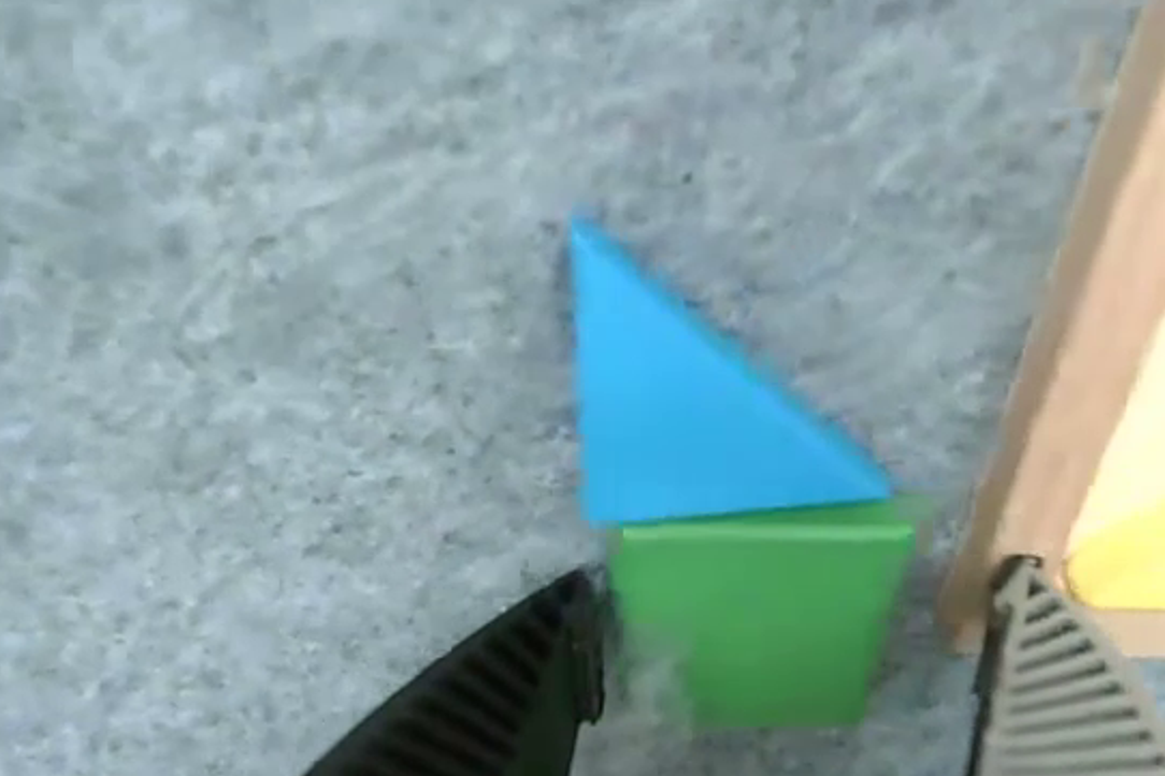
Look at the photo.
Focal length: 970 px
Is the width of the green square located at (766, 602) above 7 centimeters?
nope
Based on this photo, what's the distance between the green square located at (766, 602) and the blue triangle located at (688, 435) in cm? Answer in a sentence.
That's roughly 2.5 centimeters.
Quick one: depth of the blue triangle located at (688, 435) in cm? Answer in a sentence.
I'd estimate 9.9 centimeters.
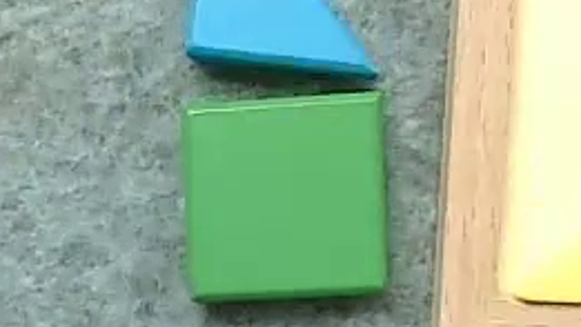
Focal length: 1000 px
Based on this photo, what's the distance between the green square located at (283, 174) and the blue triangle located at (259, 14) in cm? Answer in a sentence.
That's roughly 2.8 centimeters.
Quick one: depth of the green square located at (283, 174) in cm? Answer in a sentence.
I'd estimate 17.6 centimeters.
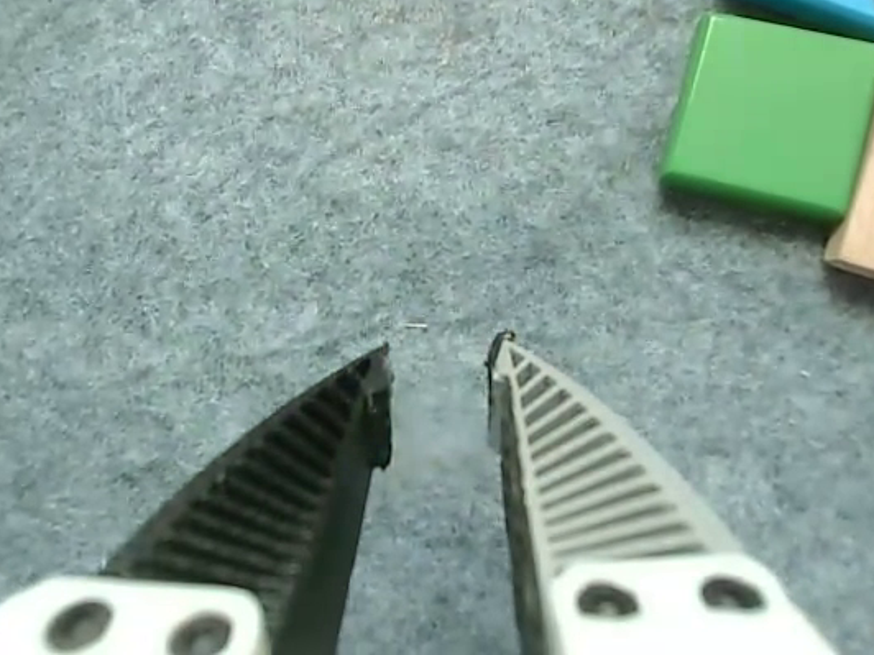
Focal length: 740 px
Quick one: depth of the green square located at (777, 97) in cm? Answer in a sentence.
I'd estimate 14.4 centimeters.
